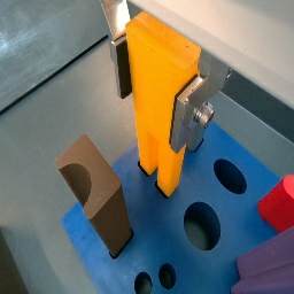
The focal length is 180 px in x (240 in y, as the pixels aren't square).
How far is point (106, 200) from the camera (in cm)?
11.9
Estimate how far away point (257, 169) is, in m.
0.238
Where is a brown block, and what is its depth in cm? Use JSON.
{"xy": [99, 207], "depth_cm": 11.7}
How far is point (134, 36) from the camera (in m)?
0.122
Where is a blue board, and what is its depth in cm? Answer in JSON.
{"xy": [135, 255], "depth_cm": 19.7}
